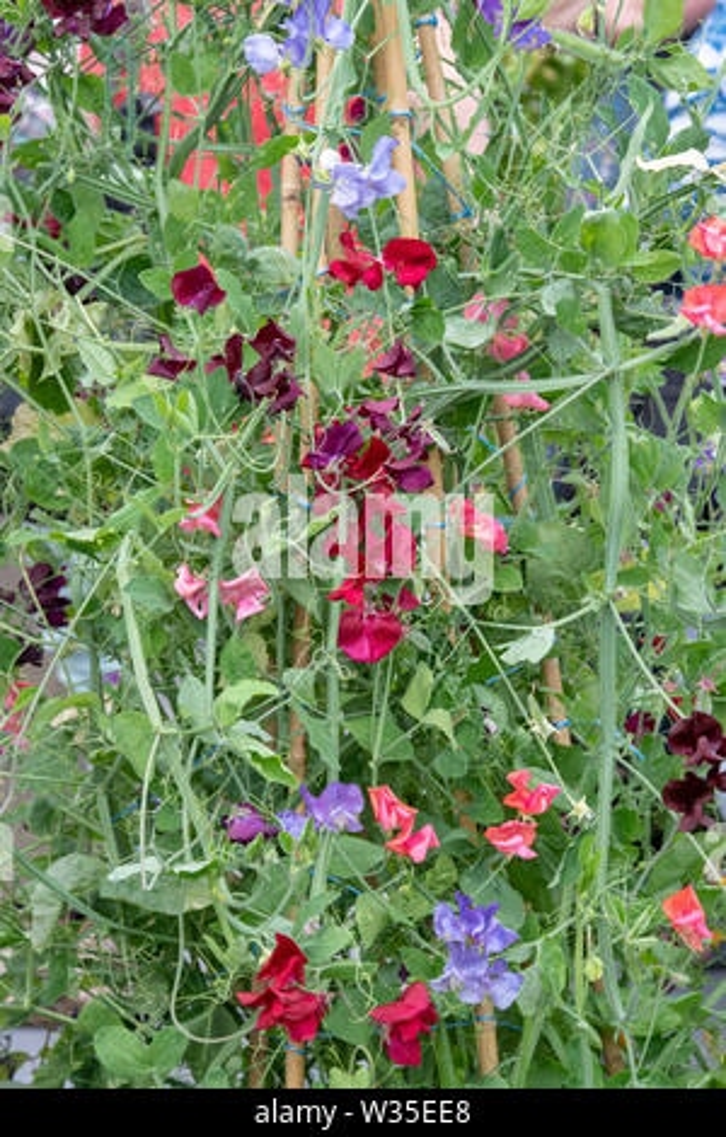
What would you say the width of the purple sweet pea flower at pixel 475,954 is (centimetres)? 5.8 cm.
5.8 cm of clearance, enough for the red sweet pea flower at pixel 407,1024? Return a boolean. True
I need the width of the sweet pea flower at pixel 286,995. In centimetres, please. 4.5 cm.
What's the biggest dimension of the red sweet pea flower at pixel 407,1024 (centimetres)? 4.9 cm.
How far away from the viewer does the vertical bamboo cane at pixel 303,412 sit (centimetres)? 125.4 cm.
